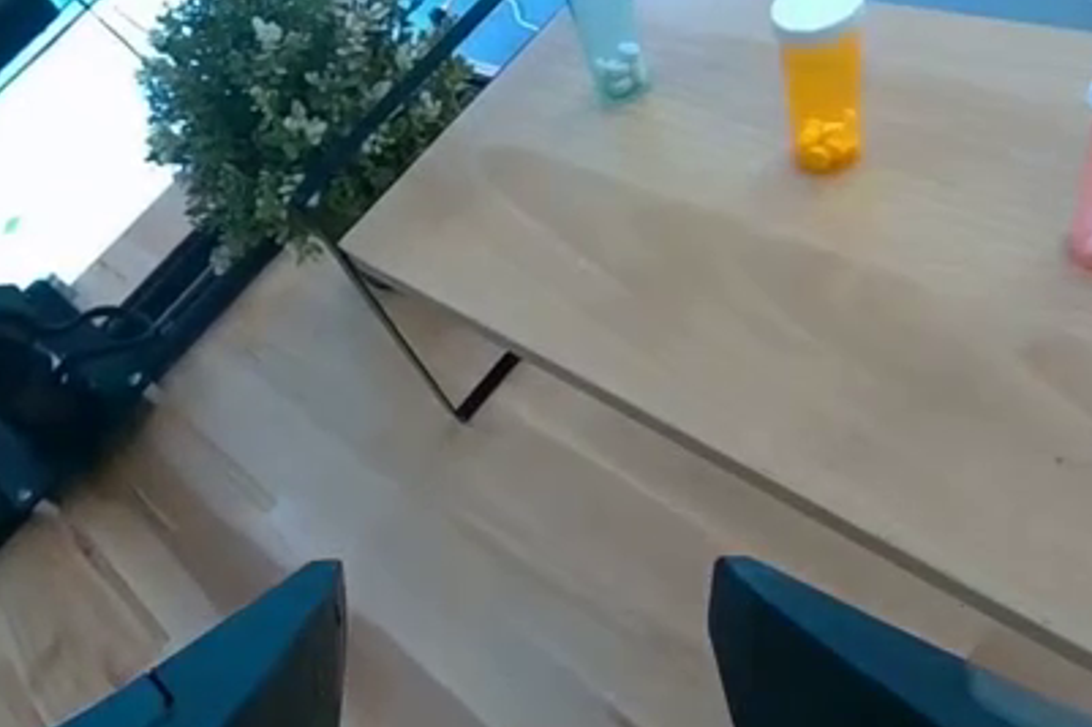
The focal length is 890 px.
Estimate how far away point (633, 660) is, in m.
0.400
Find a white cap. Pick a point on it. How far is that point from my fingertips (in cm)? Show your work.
Where the fingertips would meet: at (544, 592), depth ≈ 10.9 cm
White cap: at (818, 6), depth ≈ 26.3 cm
Forward = object depth - fingertip depth = 26.3 - 10.9 = 15.4 cm
Right of the fingertips ≈ 9.7 cm
Down from the fingertips ≈ -14.9 cm
Straight-line distance = √(forward² + right² + down²) = √(15.4² + 9.7² + (-14.9)²) = 23.5 cm
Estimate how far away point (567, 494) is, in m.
0.458
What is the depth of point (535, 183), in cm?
36.3
